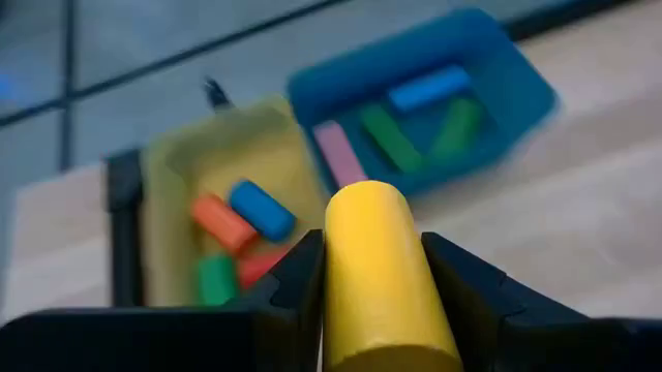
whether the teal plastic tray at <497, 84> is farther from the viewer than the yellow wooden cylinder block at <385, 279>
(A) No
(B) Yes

(B)

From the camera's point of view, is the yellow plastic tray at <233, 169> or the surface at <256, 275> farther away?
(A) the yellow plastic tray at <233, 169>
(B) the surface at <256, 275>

(A)

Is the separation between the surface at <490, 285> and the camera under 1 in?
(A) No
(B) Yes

(A)

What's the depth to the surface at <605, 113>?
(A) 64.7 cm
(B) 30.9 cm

(B)

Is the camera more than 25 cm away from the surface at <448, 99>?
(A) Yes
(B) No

(A)

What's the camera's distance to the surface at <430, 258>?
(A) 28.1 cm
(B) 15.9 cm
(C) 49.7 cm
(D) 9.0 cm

(D)

